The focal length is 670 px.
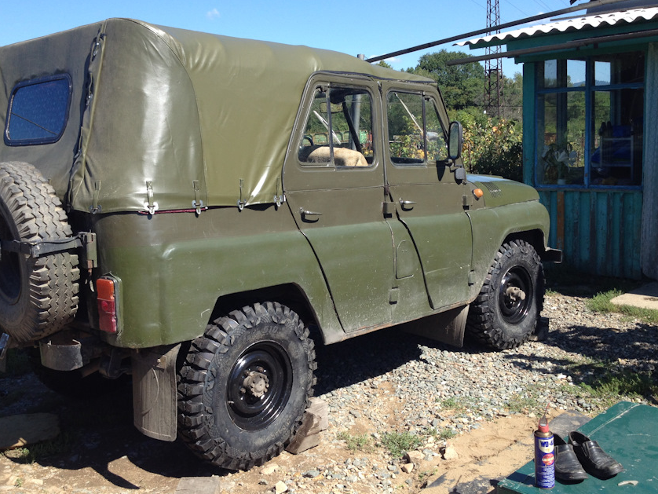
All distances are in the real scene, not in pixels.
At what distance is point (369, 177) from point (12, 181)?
227cm

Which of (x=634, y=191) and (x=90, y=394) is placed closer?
(x=90, y=394)

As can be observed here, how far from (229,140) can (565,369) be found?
3438 millimetres

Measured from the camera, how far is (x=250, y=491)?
3.81 metres

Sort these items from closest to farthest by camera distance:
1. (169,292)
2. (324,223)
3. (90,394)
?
1. (169,292)
2. (324,223)
3. (90,394)

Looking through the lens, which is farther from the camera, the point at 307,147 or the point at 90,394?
the point at 90,394

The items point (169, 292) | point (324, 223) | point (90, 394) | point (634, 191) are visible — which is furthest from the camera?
point (634, 191)

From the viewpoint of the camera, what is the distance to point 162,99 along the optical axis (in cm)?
361

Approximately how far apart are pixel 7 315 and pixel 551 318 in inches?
211

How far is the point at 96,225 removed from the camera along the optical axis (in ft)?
11.3

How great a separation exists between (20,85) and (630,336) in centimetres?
563

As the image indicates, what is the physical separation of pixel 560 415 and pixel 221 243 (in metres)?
2.55

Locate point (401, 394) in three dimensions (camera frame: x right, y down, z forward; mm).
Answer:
(554, 1126, 5128)

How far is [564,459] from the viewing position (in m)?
3.15

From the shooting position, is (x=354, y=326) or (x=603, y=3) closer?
(x=354, y=326)

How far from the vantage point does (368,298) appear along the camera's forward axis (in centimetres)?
452

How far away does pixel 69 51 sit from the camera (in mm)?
3905

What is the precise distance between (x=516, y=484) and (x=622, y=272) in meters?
6.25

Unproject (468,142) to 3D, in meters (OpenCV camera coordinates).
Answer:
(2.82, -2.12, 13.56)

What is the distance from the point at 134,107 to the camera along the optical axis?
3549 millimetres

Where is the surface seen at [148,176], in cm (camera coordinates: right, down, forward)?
(-96, -37, 351)

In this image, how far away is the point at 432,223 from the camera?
503cm

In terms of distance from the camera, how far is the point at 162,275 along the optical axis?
3436 millimetres
